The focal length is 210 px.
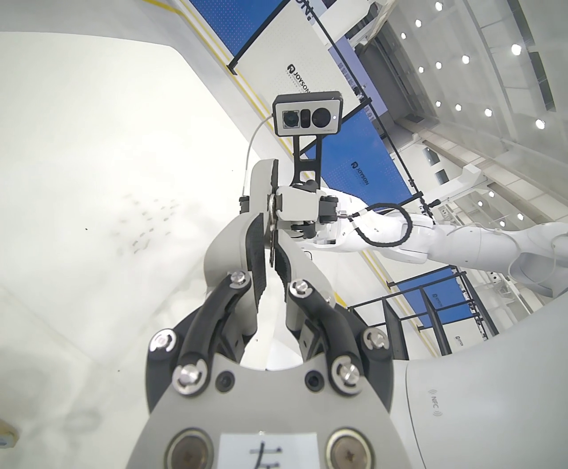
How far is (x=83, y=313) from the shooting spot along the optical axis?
0.192 m

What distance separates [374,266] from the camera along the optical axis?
347.2 cm

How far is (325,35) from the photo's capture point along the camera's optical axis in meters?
2.112

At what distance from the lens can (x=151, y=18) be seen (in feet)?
5.371

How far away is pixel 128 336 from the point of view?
0.703ft

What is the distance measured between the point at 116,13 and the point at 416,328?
5196 mm

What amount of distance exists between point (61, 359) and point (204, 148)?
15.71 inches

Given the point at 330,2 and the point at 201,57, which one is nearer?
the point at 201,57

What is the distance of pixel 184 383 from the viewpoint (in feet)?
0.187

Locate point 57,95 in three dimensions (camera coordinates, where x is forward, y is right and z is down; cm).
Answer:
(24.3, -28.0, -17.6)

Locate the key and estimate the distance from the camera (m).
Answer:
(270,208), 0.128 m

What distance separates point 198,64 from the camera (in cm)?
191.6

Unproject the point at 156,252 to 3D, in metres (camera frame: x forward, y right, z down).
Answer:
(0.272, -0.155, 0.023)

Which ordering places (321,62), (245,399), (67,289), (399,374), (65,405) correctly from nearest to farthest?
(245,399) < (65,405) < (67,289) < (399,374) < (321,62)

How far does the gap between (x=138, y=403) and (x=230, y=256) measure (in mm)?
220

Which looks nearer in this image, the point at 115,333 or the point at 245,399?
the point at 245,399

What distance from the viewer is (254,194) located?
140 millimetres

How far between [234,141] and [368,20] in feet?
22.144
